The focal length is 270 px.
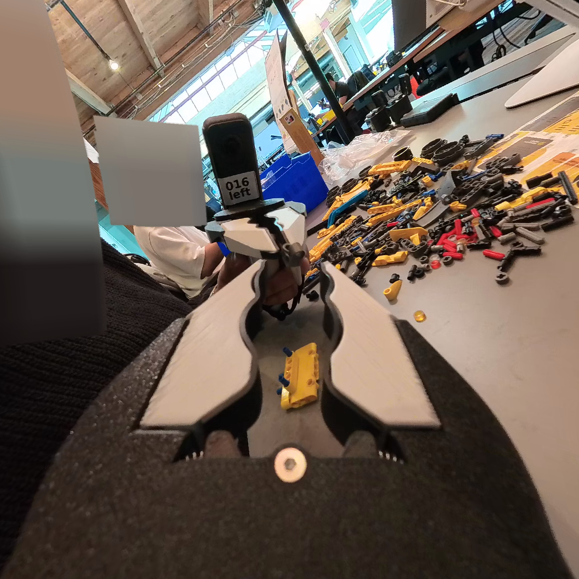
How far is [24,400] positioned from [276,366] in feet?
0.584

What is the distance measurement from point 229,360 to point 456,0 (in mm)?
505

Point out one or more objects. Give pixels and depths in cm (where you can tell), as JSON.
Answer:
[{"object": "clear orange stud", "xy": [418, 316]}, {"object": "white shirt", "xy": [175, 257], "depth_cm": 104.8}, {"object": "printed sheet", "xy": [572, 147], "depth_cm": 22.8}]

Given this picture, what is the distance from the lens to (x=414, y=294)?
22.2 cm

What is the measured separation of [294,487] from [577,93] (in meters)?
0.459

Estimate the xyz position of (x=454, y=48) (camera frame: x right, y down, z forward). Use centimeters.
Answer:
(107.3, -156.0, 175.1)

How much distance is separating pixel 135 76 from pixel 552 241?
271.54 inches

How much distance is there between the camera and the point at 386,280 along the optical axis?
260 millimetres

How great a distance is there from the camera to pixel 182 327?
92mm

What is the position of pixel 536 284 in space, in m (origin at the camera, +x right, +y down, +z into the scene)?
(0.149, -0.003, 0.160)

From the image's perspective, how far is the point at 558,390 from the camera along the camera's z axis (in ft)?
0.390

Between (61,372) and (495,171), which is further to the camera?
(495,171)

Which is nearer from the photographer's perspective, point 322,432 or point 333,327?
point 333,327

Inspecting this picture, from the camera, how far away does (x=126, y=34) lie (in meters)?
4.200

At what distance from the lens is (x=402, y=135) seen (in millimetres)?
571

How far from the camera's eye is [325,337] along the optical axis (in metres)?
0.256

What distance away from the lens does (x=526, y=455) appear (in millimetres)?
110

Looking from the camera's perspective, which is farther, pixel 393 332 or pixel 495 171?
pixel 495 171
